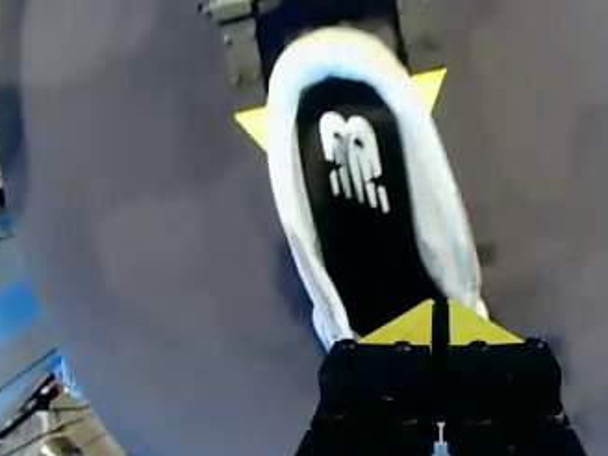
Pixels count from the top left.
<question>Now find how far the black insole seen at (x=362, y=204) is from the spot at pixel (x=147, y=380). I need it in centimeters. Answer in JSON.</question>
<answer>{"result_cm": 28.1}</answer>
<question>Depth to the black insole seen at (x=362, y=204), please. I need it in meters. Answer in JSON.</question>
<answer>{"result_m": 0.219}</answer>
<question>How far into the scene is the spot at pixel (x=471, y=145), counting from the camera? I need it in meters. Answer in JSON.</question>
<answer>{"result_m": 0.237}</answer>
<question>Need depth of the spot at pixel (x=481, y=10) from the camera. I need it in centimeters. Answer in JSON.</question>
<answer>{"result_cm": 21.5}</answer>
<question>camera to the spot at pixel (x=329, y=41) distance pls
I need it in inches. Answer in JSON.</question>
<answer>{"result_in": 5.3}</answer>
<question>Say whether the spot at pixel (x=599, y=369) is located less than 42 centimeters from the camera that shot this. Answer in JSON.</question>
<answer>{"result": true}</answer>
